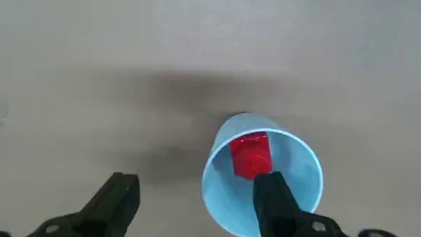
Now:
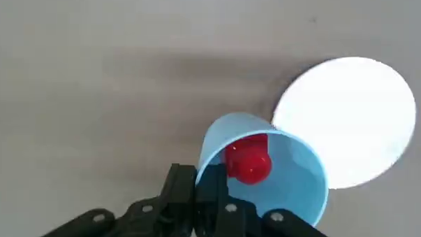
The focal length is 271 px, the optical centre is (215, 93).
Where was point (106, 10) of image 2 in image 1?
[327, 142]
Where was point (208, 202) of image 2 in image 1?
on the gripper
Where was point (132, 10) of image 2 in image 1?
[359, 143]
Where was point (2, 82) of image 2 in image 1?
[171, 223]
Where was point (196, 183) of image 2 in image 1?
on the gripper
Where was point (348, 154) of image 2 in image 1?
out of view
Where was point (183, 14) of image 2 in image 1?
[420, 149]
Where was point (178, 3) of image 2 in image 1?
[416, 136]
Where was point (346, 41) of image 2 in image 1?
out of view
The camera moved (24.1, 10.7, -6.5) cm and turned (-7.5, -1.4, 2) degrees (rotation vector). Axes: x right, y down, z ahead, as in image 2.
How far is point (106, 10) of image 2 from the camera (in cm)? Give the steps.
In image 1: (327, 142)
Lens distortion: small
Corrected for the turn = (327, 142) rotated by (7.5, 1.4, -2) degrees = (334, 102)
Disparity in x = 334 - 106 = 228 px
Pixels from centre = 334 - 215 = 119 px
Depth = (focal length · move right - pixels from centre · move ahead) / disparity = (271 · 24.1 - 119 · (-6.5)) / 228 = (6531.1 - (-773.5)) / 228 = 7304.6 / 228 = 32.0 cm
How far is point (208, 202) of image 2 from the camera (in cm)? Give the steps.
In image 1: it moves with the camera, so can't triangulate
Depth by eye ≈ 11.0 cm
